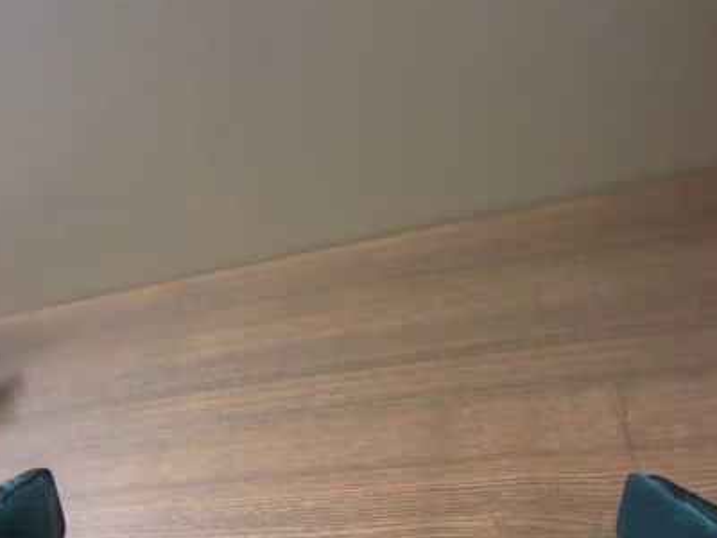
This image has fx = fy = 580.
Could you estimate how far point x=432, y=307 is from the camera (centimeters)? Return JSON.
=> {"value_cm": 48.6}
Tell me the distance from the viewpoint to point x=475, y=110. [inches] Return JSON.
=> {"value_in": 22.2}
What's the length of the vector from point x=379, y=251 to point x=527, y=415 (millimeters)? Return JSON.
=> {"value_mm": 289}
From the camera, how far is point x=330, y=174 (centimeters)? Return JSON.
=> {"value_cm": 61.2}
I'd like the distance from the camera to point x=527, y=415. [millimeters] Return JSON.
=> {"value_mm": 353}
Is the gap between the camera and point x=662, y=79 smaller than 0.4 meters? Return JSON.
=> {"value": false}
